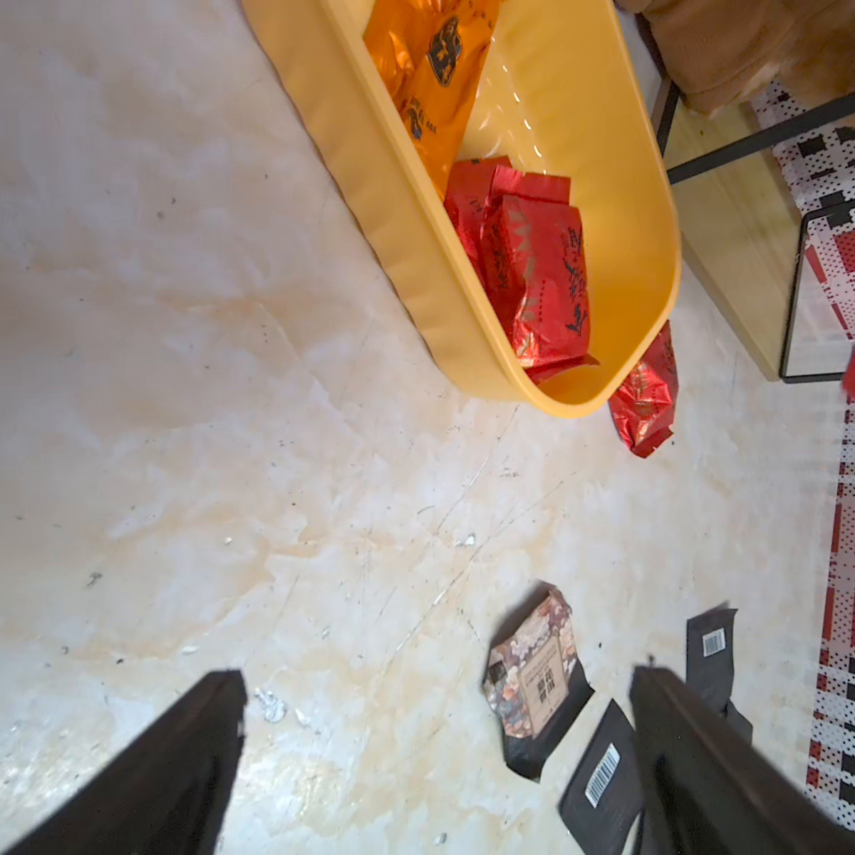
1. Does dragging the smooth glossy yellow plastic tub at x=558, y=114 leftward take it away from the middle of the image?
no
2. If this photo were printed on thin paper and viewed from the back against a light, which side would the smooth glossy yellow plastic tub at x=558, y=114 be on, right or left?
left
